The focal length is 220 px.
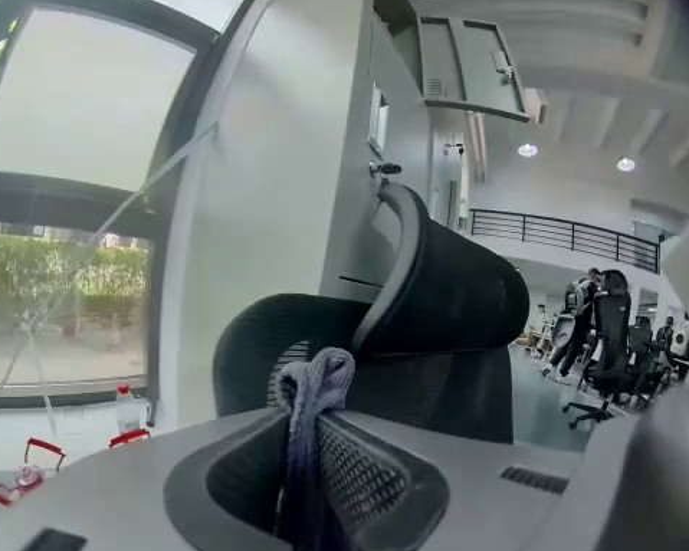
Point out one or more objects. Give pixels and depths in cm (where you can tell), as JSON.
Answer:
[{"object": "backrest", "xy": [453, 304]}, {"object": "cloth", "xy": [331, 369], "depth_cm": 10.1}]

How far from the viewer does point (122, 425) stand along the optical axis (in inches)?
11.93

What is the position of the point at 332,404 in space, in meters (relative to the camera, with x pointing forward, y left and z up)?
(0.096, 0.004, -0.063)

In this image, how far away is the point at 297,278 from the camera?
0.734 feet

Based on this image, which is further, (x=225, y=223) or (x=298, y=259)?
(x=225, y=223)

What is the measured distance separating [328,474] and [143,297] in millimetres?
895

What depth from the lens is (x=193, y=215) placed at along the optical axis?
440 mm

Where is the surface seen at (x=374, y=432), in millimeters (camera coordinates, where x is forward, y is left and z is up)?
(79, -15, -65)

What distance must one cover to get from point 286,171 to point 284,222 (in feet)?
0.220

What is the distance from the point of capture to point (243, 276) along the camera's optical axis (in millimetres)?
283

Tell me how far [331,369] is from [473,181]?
7764 millimetres

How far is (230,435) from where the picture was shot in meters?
0.062

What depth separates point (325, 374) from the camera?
0.325 feet

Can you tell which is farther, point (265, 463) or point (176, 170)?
point (176, 170)

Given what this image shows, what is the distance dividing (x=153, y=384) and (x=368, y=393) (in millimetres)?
883

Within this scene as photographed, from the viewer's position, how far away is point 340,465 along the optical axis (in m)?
0.078

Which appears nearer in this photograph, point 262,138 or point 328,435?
point 328,435

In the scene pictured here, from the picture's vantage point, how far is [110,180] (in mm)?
471
